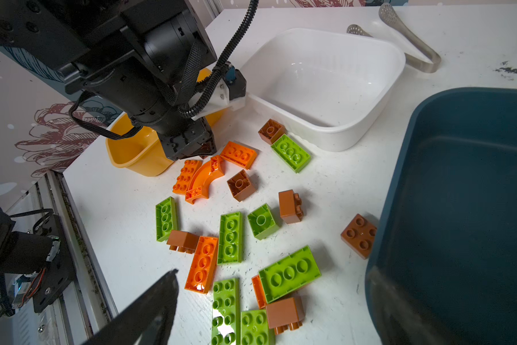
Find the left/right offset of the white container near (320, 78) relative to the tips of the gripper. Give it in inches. Right: 3.6 in.
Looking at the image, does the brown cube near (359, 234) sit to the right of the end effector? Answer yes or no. Yes.
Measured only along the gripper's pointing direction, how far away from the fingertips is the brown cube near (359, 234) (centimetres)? Around 9.5 cm.
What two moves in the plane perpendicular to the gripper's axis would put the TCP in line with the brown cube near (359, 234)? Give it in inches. Right: 3.7 in, down: 2.6 in.
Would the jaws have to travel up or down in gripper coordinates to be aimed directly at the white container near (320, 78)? Up.
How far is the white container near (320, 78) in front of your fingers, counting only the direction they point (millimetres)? Around 335 mm.
